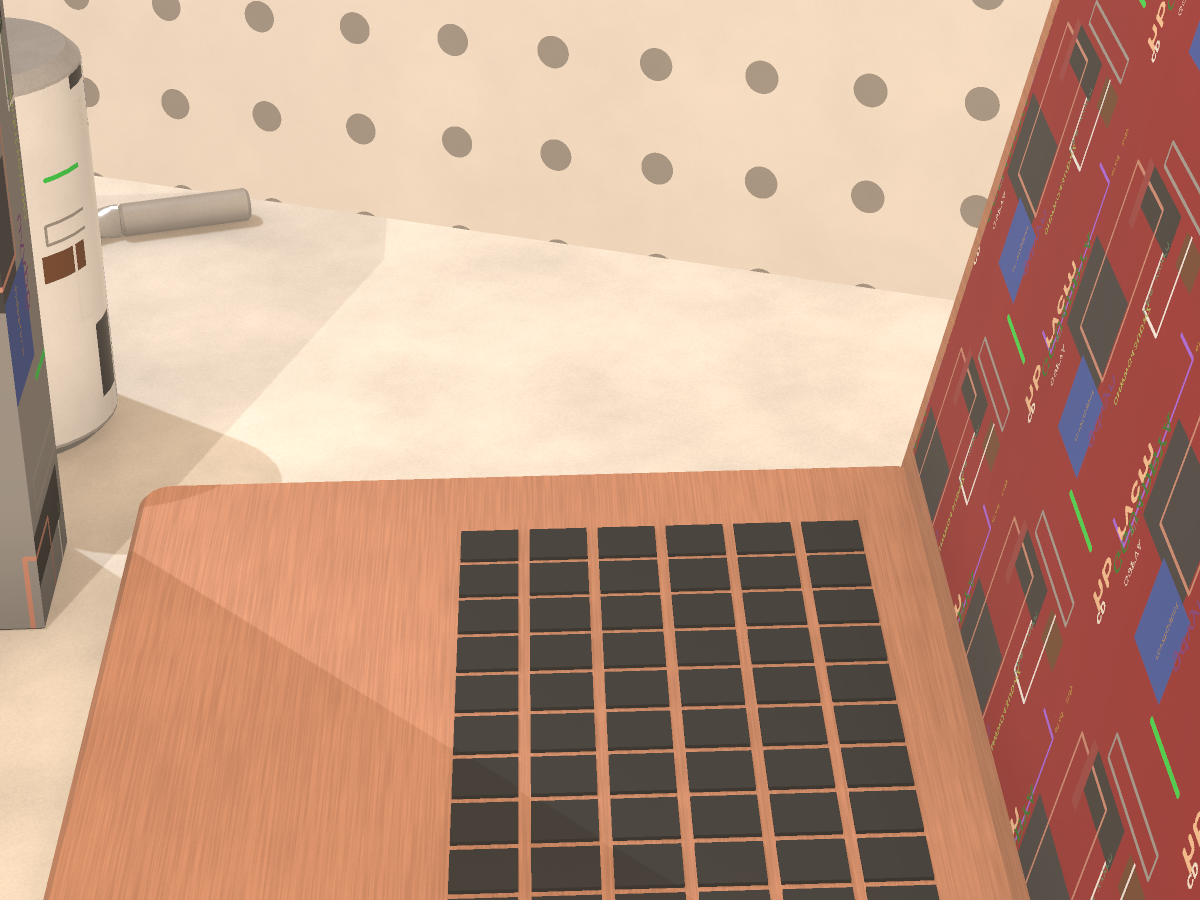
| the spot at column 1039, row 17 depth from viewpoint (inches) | 47 |
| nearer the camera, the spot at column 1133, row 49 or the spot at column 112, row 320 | spot at column 1133, row 49 |
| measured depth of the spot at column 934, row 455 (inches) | 32 |
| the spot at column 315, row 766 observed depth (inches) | 28 |
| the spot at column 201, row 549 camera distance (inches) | 32 |
